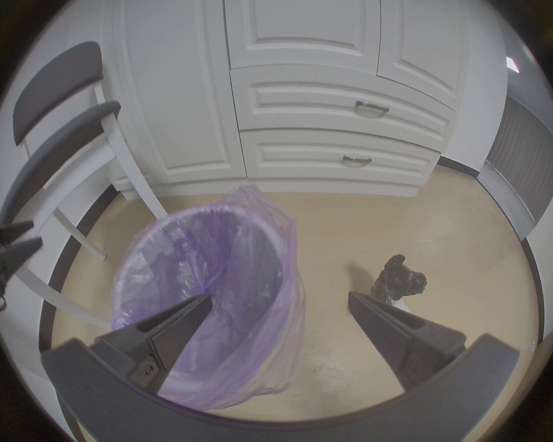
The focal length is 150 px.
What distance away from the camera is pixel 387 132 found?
14.48 inches

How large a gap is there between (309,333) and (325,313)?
2.41 inches

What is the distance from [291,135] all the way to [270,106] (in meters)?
0.109

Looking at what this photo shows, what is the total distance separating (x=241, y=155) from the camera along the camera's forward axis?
1.575 ft

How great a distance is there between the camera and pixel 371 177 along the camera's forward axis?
0.513m

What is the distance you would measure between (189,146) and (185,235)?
402mm

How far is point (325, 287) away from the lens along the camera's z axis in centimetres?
35.8

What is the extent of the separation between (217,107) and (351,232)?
576mm

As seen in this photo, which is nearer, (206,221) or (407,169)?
(206,221)

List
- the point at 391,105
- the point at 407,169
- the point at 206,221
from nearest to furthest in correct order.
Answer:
the point at 206,221, the point at 391,105, the point at 407,169

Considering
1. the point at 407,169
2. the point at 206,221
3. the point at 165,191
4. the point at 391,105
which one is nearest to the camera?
the point at 206,221

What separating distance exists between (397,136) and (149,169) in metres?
0.965

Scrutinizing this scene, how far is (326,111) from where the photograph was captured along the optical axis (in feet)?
1.159

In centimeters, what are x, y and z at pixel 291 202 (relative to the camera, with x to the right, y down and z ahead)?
(6.1, -7.3, 57.3)

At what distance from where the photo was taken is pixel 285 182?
1.863ft

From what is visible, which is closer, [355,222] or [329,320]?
[329,320]

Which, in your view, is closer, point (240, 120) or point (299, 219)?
point (240, 120)

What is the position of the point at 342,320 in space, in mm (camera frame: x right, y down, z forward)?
(159, 237, 299)

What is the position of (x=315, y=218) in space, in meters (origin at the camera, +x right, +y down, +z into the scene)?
(0.140, -0.009, 0.512)

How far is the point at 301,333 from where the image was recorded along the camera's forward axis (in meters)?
0.291

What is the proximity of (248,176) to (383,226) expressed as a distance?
1.745ft

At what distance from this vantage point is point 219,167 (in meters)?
0.515

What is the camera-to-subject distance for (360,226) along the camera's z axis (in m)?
0.479
